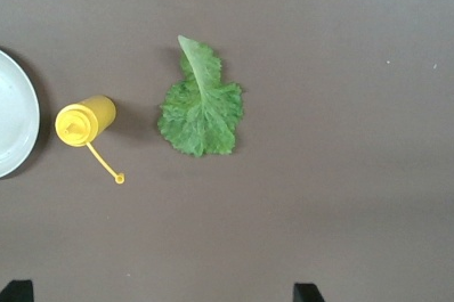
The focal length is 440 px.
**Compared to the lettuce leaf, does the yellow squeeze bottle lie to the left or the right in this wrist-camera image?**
Left.

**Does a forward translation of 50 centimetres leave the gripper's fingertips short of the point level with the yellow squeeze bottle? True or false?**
False.

